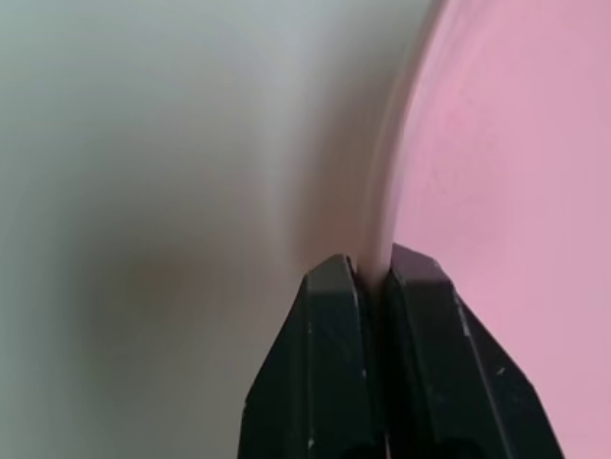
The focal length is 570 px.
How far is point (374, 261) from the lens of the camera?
3.31 inches

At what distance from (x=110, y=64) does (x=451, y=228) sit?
0.276 feet

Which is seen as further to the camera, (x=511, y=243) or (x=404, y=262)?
(x=511, y=243)

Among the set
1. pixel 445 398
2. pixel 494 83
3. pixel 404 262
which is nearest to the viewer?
pixel 445 398

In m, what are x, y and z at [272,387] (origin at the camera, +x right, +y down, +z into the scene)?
(-0.004, 0.018, 0.066)

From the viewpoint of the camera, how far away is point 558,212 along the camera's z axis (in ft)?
0.463

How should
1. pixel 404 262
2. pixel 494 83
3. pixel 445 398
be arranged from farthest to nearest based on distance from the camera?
pixel 494 83
pixel 404 262
pixel 445 398

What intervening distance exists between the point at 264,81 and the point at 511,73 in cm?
6.8

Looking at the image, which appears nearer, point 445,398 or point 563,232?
point 445,398

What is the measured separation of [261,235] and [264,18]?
64mm

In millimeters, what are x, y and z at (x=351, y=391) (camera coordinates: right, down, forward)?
(5, 18, 64)

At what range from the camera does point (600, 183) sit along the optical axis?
0.148m

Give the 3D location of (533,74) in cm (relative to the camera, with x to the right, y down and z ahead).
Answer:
(5.2, -3.5, 13.0)

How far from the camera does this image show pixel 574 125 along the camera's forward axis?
0.459 feet

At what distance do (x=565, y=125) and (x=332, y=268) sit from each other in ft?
0.282

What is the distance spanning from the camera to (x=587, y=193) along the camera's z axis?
0.479 feet

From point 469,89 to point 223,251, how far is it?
69mm

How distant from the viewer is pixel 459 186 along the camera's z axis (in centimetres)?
12.4

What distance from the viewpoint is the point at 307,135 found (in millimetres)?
171

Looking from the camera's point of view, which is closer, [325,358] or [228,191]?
[325,358]

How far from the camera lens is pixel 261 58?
16.3 centimetres

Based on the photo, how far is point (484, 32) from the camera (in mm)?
118

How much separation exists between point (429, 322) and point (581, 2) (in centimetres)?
10.2
